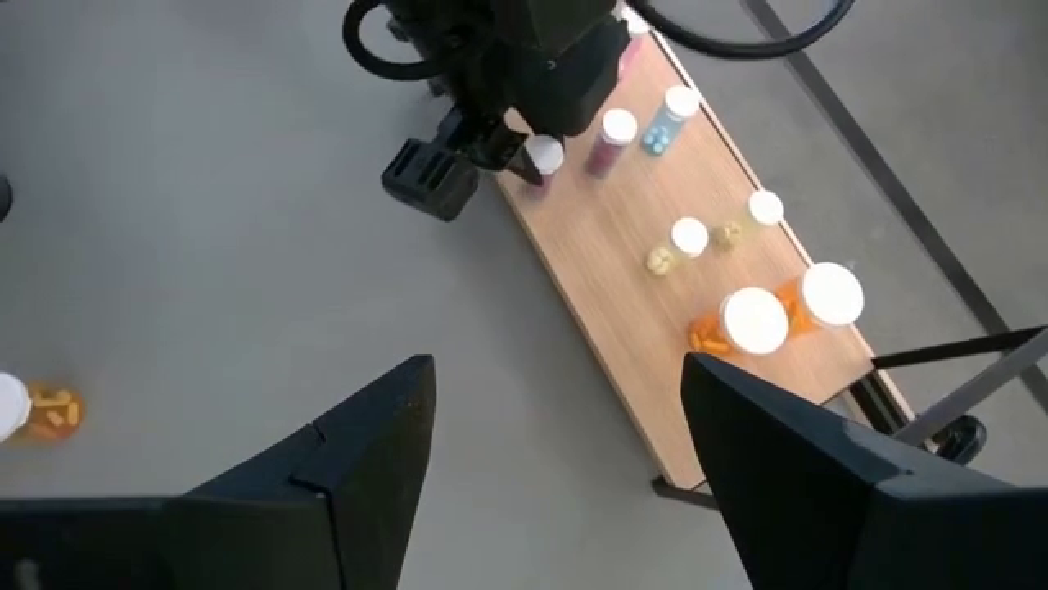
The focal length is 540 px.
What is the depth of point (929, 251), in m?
1.475
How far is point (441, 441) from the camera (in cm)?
41.1
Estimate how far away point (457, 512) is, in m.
0.399
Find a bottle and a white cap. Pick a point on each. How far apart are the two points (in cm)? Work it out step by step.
Bottle: pixel (744, 328), depth ≈ 34.8 cm
White cap: pixel (831, 289), depth ≈ 36.4 cm
Difference across the image ≈ 7.2 cm
Depth difference = 36.4 − 34.8 = 1.6 cm
Straight-line distance = √(difference across the image² + depth difference²) = √(7.2² + 1.6²) = 7.4 cm
